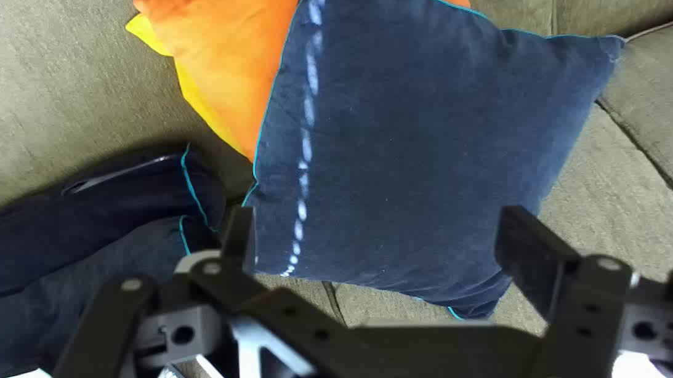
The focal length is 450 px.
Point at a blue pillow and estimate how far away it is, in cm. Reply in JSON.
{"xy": [428, 106], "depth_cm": 46.9}
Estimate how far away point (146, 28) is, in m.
0.666
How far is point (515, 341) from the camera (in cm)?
9.1
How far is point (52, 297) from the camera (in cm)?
63.9
